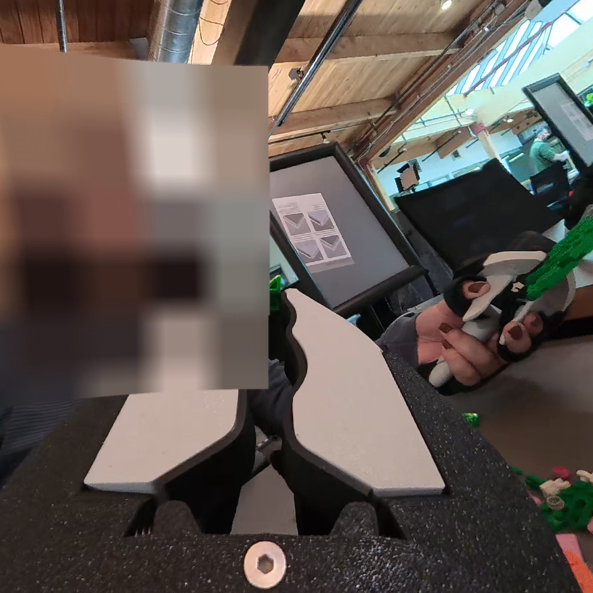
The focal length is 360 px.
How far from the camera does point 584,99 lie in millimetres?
4739

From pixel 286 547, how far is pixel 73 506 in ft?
0.12

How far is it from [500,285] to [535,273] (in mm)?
39

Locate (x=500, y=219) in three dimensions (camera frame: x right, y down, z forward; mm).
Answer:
(506, -186, 963)

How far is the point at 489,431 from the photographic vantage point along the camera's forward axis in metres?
0.30

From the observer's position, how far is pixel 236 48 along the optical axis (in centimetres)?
275.2

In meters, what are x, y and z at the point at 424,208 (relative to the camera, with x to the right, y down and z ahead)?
(0.294, -0.200, 0.887)

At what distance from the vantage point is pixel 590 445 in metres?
0.24

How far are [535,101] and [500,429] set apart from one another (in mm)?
1154

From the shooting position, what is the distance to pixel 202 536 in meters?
0.05

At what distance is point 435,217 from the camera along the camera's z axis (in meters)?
0.89

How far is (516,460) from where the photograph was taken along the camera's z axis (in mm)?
252

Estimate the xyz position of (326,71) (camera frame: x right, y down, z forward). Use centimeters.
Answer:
(32.2, -269.5, 458.0)

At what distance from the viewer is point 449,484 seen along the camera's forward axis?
0.210ft

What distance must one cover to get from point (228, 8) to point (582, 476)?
10.691ft

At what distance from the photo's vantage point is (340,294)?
0.58 meters
